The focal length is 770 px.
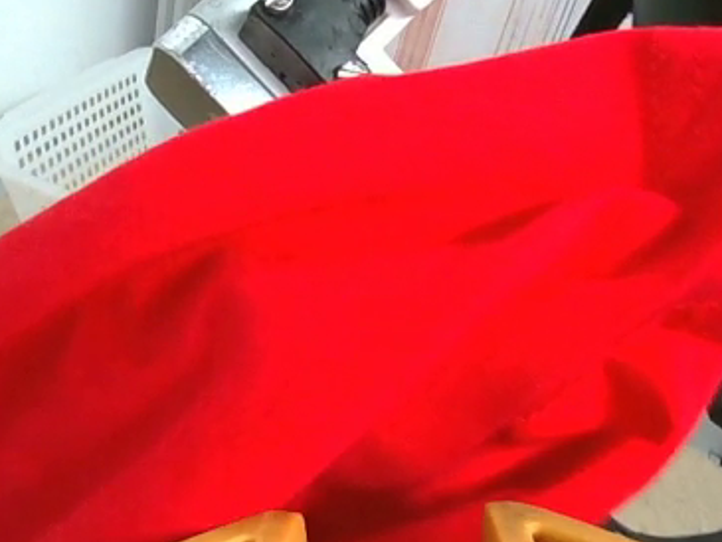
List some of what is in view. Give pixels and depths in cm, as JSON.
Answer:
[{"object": "basket", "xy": [74, 133], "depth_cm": 63.5}, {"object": "red cloth", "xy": [349, 283], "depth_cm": 9.9}]

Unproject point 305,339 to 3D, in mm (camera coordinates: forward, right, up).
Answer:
(95, -7, -8)

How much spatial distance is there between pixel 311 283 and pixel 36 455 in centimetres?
4.2

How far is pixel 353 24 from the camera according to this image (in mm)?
143

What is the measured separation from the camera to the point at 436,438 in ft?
0.328

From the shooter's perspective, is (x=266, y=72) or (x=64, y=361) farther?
(x=266, y=72)

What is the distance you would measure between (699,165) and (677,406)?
1.41 inches

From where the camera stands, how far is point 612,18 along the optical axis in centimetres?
17.5

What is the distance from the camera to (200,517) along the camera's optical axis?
0.285 feet

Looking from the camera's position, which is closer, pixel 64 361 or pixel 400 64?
pixel 64 361

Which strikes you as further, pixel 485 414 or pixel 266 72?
pixel 266 72

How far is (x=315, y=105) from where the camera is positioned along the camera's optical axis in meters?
0.099

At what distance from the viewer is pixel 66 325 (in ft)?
0.331

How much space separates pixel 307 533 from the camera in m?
0.097

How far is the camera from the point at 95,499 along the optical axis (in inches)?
3.57

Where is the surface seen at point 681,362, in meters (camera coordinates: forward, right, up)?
(0.116, 0.049, -0.014)

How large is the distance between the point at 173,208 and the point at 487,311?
0.043m

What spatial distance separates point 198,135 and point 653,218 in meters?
0.065
